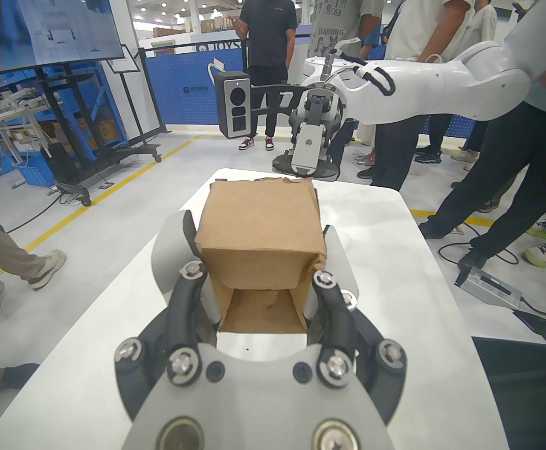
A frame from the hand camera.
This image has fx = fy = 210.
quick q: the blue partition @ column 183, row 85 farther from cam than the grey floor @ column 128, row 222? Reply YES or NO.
YES.
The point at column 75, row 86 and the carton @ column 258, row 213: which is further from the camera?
The point at column 75, row 86 is the more distant one.
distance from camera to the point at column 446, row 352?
267 millimetres, roughly.
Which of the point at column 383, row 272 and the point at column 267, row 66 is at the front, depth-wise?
The point at column 383, row 272, it seems.
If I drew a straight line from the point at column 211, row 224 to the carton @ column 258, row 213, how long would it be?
I'd say 25 millimetres.
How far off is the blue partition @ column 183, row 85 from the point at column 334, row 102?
Somewhere around 3409 millimetres.
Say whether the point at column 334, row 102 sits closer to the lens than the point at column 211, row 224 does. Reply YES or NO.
NO.
